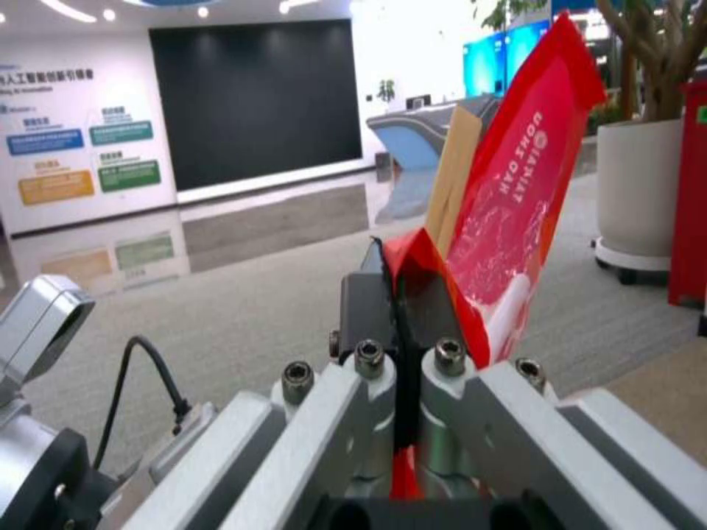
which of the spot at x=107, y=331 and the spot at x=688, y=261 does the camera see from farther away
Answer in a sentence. The spot at x=107, y=331 is the farther one.
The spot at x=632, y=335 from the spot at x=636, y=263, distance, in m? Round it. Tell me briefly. Just about 0.4 meters.
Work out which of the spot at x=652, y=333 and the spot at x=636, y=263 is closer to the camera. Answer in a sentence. The spot at x=652, y=333 is closest.
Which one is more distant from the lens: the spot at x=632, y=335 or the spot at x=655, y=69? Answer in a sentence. I think the spot at x=655, y=69.
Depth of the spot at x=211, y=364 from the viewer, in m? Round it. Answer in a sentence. The camera is 1.3 meters from the spot at x=211, y=364.
